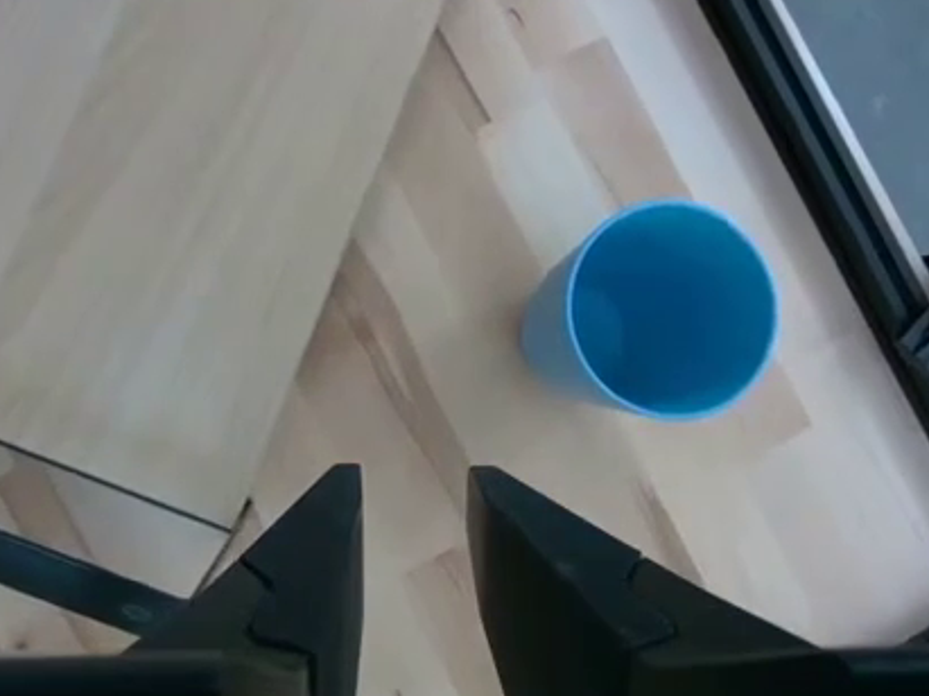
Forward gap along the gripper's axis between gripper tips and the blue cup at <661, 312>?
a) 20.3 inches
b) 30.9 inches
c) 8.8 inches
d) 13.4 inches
c
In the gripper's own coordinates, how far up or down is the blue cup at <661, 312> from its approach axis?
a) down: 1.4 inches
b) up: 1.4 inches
a
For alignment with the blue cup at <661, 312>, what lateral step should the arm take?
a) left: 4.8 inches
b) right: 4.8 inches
b
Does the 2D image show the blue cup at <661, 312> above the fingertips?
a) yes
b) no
a
